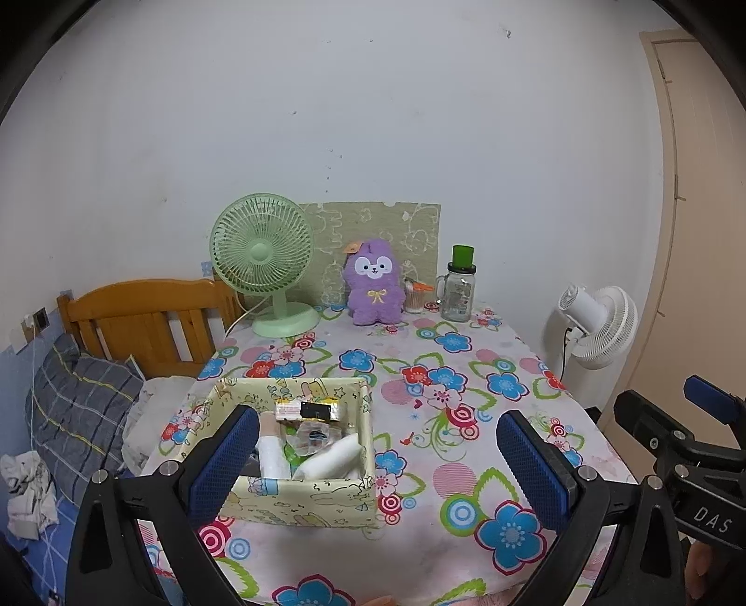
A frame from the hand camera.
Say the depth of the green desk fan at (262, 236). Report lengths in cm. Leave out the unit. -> 49.8
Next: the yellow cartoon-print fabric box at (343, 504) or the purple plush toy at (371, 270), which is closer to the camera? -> yellow cartoon-print fabric box
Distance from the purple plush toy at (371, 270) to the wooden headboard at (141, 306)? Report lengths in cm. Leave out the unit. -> 75.9
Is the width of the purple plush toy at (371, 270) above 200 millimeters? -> No.
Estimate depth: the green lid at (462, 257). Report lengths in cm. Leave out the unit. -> 64.5
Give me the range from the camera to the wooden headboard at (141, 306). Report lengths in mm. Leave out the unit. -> 702
